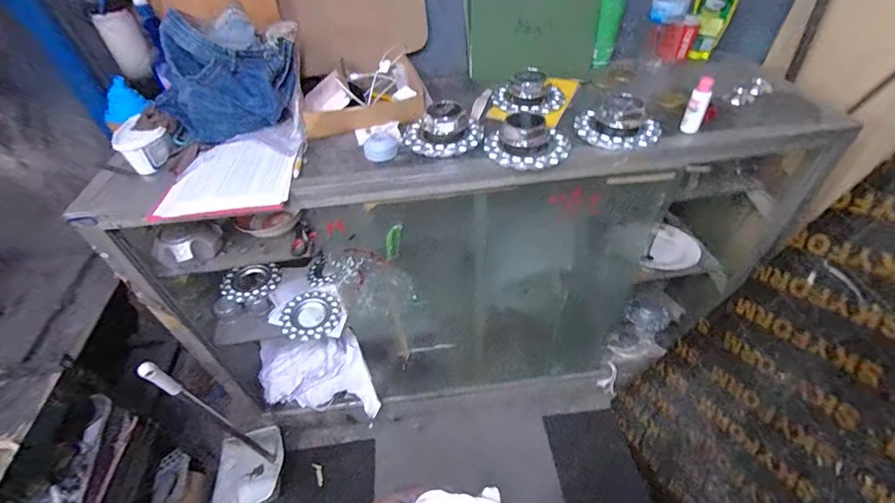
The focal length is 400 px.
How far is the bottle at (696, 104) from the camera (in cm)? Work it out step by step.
Opposite edges: (709, 76), (686, 134)
Real size ≈ 12.1 cm
Size in pixels = √((709 − 686)² + (134 − 76)²) = 62 px
Distance = focal length × real size / size in pixels = 400 × 12.1 / 62 = 78.1 cm
